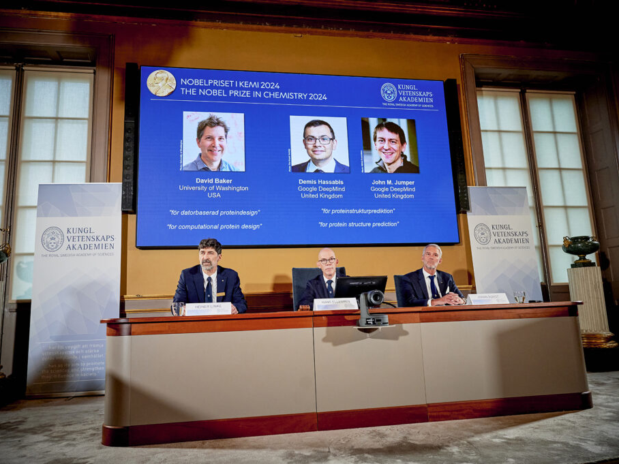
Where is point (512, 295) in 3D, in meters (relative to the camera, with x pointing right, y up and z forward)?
(2.18, -0.68, 4.72)

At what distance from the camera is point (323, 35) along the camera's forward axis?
5157 millimetres

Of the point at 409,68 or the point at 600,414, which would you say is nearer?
the point at 600,414

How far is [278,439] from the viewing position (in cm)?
242

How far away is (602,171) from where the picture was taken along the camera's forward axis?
5.78m

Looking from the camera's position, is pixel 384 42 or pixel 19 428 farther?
pixel 384 42

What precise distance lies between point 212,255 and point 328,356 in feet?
4.40

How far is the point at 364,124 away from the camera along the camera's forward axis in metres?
4.93

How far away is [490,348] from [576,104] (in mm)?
4830

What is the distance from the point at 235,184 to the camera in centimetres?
452

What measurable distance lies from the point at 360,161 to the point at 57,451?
3.76 metres

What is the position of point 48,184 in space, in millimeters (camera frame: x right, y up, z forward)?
(-2597, 467, 4196)

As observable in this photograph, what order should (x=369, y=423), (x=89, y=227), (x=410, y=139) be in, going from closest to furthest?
(x=369, y=423) < (x=89, y=227) < (x=410, y=139)

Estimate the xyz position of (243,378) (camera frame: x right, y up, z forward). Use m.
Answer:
(-0.38, -0.85, 2.50)

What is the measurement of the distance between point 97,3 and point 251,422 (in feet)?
15.2

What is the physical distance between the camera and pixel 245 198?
4.52 metres

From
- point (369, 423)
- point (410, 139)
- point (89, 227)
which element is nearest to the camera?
point (369, 423)

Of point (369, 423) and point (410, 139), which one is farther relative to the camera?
point (410, 139)

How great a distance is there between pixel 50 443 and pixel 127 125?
306 centimetres

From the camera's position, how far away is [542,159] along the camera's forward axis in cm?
586

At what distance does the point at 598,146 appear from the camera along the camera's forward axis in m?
5.85

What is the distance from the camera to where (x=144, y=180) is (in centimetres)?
434

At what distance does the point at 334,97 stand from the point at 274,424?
363cm
